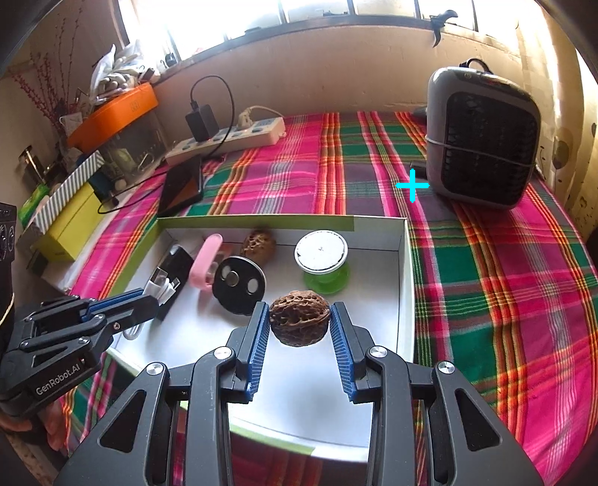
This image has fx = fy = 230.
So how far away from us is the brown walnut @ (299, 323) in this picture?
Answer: The depth is 0.107 m.
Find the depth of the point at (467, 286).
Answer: Roughly 0.137 m.
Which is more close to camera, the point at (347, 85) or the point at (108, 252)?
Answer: The point at (108, 252) is in front.
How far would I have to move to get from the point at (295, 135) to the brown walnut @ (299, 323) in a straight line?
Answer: They're about 0.341 m apart.
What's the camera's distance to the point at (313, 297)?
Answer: Somewhere near 0.112 m.
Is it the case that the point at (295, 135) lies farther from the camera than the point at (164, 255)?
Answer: Yes.
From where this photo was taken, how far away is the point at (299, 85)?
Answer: Estimated at 0.397 m.
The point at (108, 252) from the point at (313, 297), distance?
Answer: My estimate is 0.341 m.
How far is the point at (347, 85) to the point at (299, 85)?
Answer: approx 0.101 m
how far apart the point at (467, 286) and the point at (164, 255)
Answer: roughly 0.291 m
